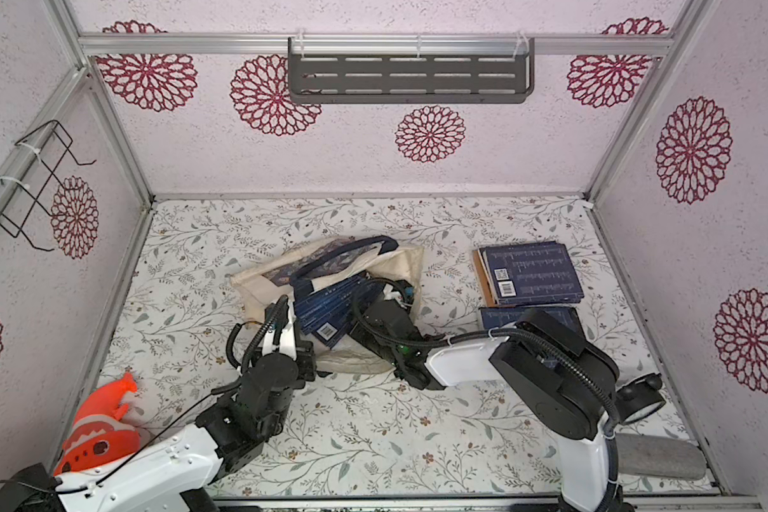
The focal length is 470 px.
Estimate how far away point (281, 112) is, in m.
1.088
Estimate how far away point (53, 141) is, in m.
0.850
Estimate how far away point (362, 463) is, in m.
0.826
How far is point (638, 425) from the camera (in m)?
0.865
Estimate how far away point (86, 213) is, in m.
1.017
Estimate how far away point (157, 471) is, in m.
0.522
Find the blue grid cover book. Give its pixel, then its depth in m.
(543, 272), 1.014 m
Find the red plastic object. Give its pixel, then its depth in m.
(100, 437), 0.766 m
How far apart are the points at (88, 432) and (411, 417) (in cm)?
54.9
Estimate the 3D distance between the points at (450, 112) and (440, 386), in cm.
65.5
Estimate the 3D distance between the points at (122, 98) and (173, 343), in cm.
55.3
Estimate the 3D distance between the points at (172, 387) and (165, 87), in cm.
63.5
